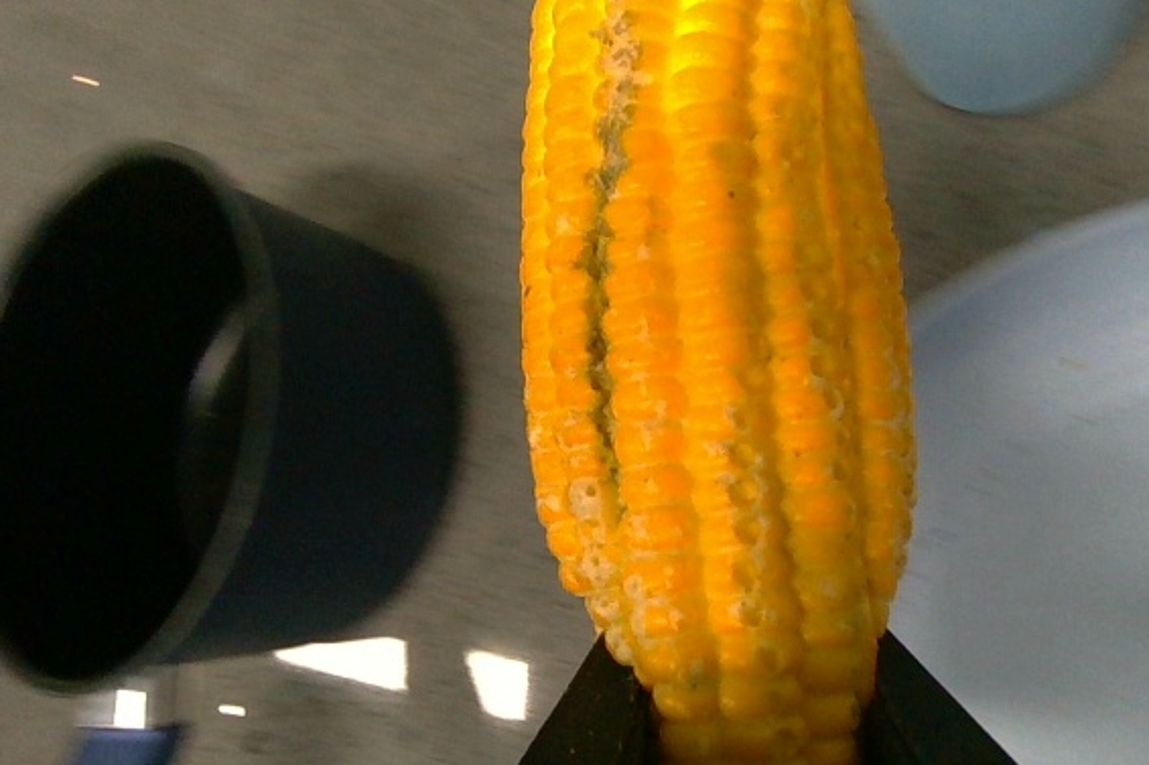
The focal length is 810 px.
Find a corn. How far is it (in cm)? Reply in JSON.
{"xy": [719, 372], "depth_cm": 7.6}
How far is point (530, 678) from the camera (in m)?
0.261
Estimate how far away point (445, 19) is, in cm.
31.9
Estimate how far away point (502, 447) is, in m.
0.277
